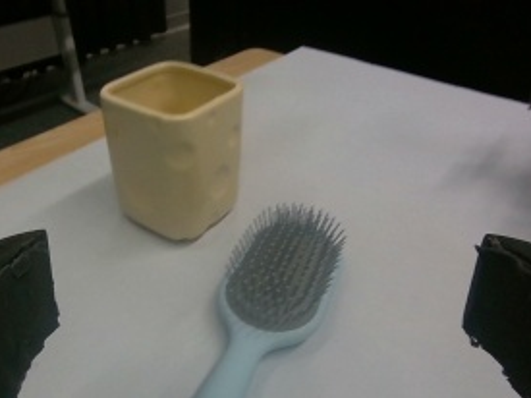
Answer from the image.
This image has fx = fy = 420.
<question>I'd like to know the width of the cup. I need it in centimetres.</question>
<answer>roughly 10 cm</answer>
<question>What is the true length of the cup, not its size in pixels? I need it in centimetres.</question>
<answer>roughly 14 cm</answer>
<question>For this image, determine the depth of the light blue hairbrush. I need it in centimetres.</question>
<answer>roughly 26 cm</answer>
